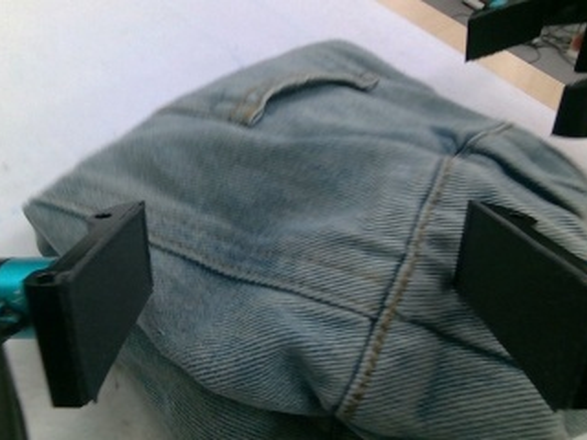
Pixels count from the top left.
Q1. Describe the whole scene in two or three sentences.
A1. A crumpled piece of blue denim with visible seams lies on a white surface. Black gripper pads show at the left and right of the view, with a bit of teal at the left edge. In the top right corner, past the edge of the surface, some dark cables can be seen.

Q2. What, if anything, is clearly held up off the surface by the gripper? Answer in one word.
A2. Nothing

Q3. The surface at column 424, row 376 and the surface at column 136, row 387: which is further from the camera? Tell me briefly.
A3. The surface at column 136, row 387 is the farther one.

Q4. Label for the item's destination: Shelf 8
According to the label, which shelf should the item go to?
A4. Shelf 8

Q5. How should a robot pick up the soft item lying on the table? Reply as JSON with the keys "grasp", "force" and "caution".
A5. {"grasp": "pinch a raised fold or a thick seam", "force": "moderate", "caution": "lift slowly, as the fabric may sag or unfold"}

